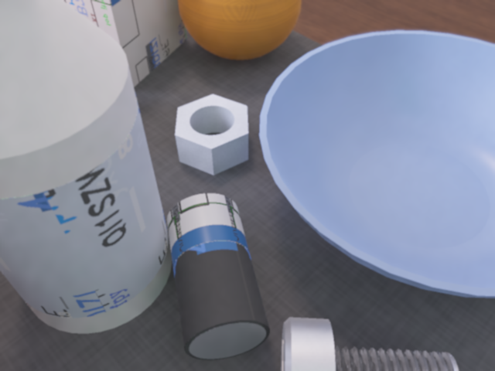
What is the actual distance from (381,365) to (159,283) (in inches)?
3.83

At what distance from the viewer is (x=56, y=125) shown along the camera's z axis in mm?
122

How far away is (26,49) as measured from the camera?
11.7 cm

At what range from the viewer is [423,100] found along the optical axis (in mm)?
270

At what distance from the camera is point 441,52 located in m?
0.263

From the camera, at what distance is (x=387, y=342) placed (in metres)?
0.194

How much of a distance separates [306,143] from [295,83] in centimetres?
3.2

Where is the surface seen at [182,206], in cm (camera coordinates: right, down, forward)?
(-2.8, 0.9, 20.2)

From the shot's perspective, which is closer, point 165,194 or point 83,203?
point 83,203

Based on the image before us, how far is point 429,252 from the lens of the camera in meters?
0.217

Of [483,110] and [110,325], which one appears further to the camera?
[483,110]

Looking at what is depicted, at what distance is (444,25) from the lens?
5.946ft

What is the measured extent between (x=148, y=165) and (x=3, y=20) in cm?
6.8

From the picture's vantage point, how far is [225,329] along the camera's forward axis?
0.169m

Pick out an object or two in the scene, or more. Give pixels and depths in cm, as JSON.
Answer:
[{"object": "nut", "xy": [212, 120], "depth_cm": 27.1}, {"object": "bowl", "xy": [393, 154], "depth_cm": 25.9}]

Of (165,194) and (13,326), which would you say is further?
(165,194)

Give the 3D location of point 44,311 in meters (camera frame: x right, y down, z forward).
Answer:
(-0.080, 0.050, 0.185)

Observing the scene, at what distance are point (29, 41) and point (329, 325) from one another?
12.7 centimetres
